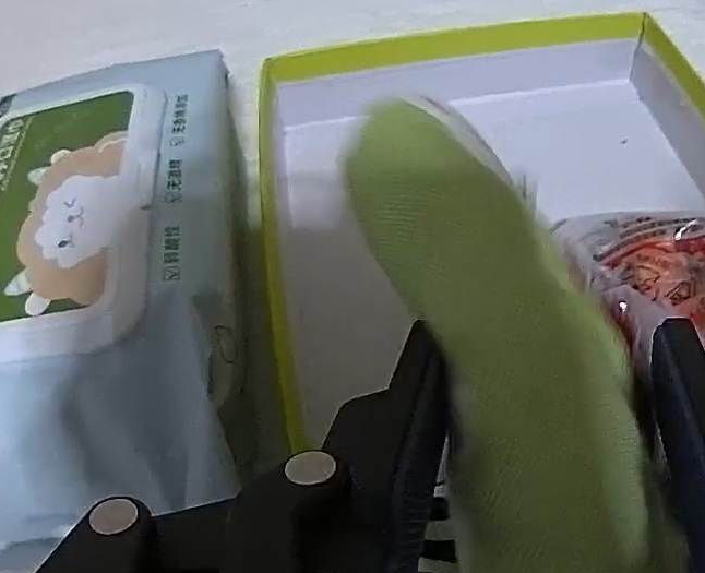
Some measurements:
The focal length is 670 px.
range to the green pouch at (517, 363): 107 mm
depth offset the box at (665, 123) relative to point (265, 512): 153 mm
farther from viewpoint point (204, 192) vs the wipes pack at (81, 254): point (204, 192)
depth at point (94, 329): 137 mm
camera proximity point (176, 68) vs point (183, 174): point (183, 174)
farther object (point (286, 240) | point (632, 440)): point (286, 240)
